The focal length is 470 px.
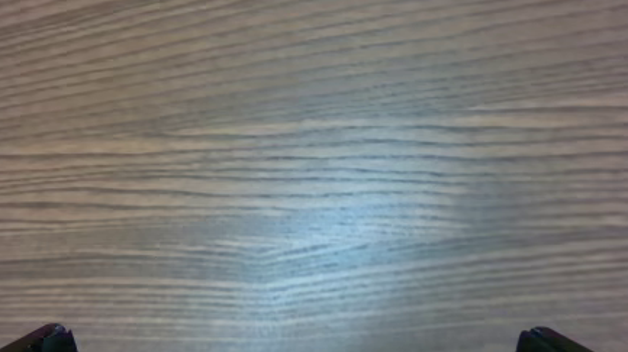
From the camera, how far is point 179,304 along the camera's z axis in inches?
10.05

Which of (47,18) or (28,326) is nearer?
(28,326)

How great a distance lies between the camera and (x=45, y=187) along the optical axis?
27.9 cm

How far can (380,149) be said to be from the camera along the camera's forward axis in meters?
0.27

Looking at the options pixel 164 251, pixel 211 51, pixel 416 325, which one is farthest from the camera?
pixel 211 51

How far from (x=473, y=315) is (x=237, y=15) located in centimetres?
22.4

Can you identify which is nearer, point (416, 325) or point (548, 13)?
point (416, 325)

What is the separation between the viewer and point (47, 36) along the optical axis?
0.31 metres

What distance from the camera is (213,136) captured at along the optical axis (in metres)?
0.28

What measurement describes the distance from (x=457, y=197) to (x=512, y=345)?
0.259ft

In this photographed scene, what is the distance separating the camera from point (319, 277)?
25.3cm

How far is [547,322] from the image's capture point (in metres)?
0.24

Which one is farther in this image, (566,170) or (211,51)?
(211,51)

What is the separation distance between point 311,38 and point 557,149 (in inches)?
6.08

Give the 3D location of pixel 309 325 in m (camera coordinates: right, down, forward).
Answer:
(-0.003, 0.079, 0.247)

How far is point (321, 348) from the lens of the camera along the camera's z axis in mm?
244

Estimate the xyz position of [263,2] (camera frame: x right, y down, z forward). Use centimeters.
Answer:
(-3.3, -11.1, 29.9)

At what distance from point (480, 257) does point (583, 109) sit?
102 millimetres

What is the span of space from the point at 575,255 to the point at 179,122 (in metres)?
0.23

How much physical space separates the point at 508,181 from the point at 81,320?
0.25 m

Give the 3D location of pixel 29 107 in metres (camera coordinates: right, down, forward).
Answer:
(-0.183, -0.044, 0.294)

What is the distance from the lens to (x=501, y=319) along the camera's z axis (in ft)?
0.79

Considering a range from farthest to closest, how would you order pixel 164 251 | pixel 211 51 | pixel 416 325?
pixel 211 51 > pixel 164 251 > pixel 416 325
